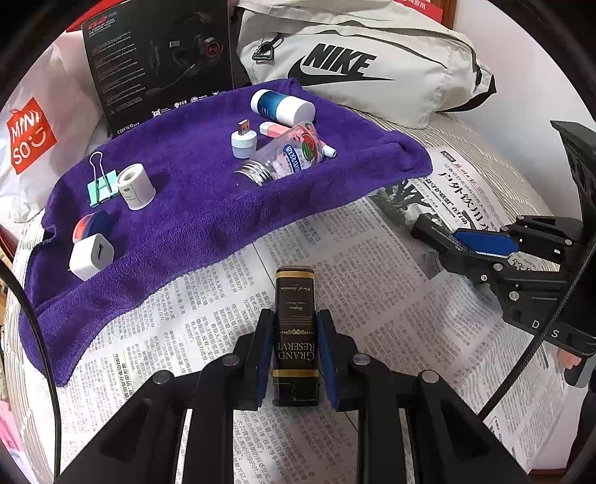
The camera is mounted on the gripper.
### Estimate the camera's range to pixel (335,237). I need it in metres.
0.158 metres

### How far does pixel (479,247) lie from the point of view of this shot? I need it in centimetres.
14.1 centimetres

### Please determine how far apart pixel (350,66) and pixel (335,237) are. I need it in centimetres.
25.0 centimetres

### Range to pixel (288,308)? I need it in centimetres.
12.1 centimetres

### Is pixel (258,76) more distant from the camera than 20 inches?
No

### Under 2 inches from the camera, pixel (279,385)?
No

